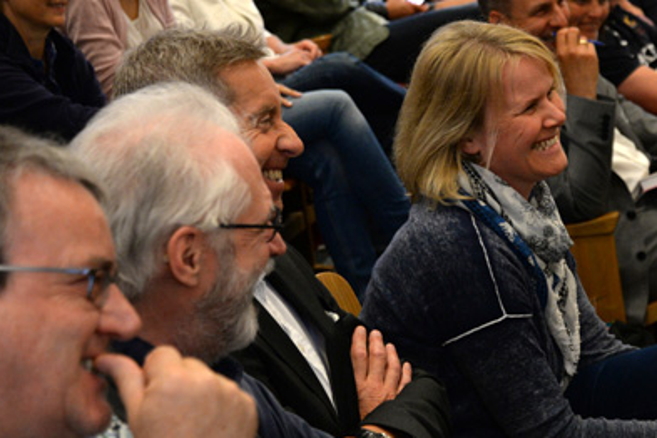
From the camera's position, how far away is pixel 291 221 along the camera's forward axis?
3.90 meters

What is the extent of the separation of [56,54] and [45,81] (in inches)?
4.3

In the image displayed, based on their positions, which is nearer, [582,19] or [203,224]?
[203,224]

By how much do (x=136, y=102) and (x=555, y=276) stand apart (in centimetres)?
84

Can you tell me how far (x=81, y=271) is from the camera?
3.84 ft

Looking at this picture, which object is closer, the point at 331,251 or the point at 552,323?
the point at 552,323

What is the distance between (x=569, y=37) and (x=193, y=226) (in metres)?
1.88

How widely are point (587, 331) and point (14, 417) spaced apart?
4.57ft

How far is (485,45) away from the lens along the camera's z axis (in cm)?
219

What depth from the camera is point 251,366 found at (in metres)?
1.84

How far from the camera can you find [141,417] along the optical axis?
1160 mm

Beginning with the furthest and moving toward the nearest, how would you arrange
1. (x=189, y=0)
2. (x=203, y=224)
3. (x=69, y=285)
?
(x=189, y=0), (x=203, y=224), (x=69, y=285)

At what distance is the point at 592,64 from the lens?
3165 millimetres

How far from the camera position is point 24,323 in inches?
44.6

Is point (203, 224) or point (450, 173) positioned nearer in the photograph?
point (203, 224)

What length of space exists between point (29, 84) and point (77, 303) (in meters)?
2.16

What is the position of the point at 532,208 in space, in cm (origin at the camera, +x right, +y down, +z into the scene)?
(35, -2, 217)

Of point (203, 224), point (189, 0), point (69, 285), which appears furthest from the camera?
point (189, 0)

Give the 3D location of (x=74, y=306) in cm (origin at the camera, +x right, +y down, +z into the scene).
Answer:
(-22, 8, 116)

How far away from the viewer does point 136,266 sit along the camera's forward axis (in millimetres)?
1558

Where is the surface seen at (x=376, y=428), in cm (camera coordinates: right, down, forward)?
(7, 30, 183)

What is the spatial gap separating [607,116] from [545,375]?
3.66 feet

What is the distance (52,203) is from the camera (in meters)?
1.17
